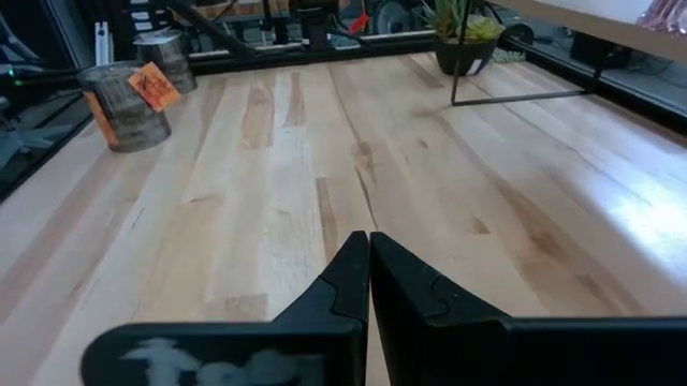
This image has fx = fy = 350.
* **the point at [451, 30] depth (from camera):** 21.7 inches
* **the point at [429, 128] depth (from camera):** 17.0 inches
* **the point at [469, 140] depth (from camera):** 15.7 inches
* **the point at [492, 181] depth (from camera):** 13.1 inches
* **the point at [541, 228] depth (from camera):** 10.9 inches
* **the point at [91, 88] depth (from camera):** 15.3 inches
